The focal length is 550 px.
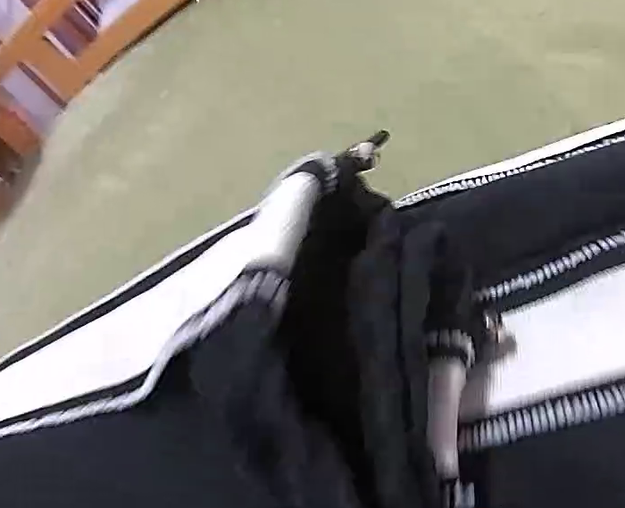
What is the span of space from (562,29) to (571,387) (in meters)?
0.220

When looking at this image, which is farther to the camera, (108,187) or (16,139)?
(16,139)

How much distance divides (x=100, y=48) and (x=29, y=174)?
28.9 cm

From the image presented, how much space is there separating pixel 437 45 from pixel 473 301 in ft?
0.743

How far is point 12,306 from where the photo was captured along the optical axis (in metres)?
0.554

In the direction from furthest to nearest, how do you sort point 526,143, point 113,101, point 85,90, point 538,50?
point 85,90 → point 113,101 → point 538,50 → point 526,143

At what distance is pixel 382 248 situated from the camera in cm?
16.8

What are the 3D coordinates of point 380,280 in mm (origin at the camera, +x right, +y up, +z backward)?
(20, -8, -161)

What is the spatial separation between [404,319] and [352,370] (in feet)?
0.068

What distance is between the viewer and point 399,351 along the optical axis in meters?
0.147

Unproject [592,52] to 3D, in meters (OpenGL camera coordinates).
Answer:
(0.130, 0.109, -0.238)

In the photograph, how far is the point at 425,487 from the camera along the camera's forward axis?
0.125 metres

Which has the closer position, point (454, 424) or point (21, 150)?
point (454, 424)

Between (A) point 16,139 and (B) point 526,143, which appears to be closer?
(B) point 526,143

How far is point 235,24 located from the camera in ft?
2.304

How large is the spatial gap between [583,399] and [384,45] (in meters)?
0.305

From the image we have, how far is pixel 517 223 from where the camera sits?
17.2 cm

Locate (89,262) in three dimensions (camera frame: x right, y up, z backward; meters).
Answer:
(-0.189, 0.002, -0.445)

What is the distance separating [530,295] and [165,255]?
0.808ft

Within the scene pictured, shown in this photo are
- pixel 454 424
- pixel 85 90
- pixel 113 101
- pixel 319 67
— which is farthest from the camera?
pixel 85 90

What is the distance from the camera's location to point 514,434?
0.139m

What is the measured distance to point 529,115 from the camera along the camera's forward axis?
0.228m

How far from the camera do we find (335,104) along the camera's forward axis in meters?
0.344
